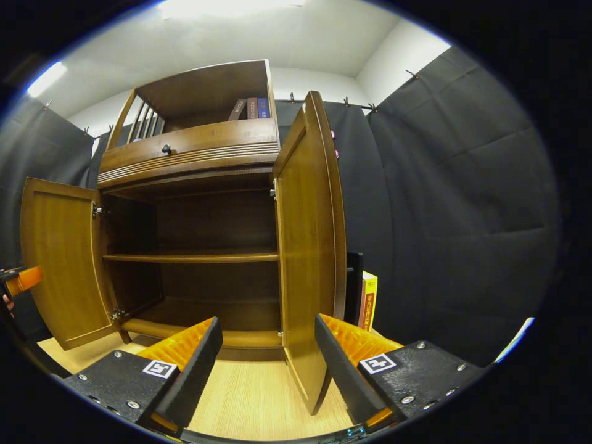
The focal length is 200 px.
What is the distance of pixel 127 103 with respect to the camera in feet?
1.478

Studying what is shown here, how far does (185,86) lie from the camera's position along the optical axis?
578 mm

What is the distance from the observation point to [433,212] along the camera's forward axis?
844 millimetres

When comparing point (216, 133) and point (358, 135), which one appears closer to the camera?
point (216, 133)

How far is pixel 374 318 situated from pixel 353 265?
3.759 feet

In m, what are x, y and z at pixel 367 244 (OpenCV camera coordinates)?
(0.419, 0.144, 1.095)

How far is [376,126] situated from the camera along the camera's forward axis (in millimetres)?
1211

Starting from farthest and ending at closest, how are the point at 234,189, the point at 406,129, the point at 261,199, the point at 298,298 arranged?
the point at 406,129 → the point at 261,199 → the point at 234,189 → the point at 298,298

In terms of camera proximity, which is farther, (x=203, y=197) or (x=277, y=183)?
(x=203, y=197)

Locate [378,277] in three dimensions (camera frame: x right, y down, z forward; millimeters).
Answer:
(510, 370, 1076)

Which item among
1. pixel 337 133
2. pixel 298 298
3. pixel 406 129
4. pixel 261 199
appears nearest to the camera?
pixel 298 298

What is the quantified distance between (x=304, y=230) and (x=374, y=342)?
176 mm

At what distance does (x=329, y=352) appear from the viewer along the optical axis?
3.87 inches

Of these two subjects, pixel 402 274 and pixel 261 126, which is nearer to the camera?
pixel 261 126

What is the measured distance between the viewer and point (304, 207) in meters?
0.247

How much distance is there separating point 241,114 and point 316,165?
0.741 meters

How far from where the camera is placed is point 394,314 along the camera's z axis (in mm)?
1002

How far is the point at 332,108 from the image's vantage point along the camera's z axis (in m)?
1.212

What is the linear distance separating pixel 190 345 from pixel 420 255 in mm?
1123

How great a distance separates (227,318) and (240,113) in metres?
0.941

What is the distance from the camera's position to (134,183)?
41.9cm

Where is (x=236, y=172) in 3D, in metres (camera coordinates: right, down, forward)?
(-0.146, -0.141, 0.465)

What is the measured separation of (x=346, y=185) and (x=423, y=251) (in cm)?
61.6
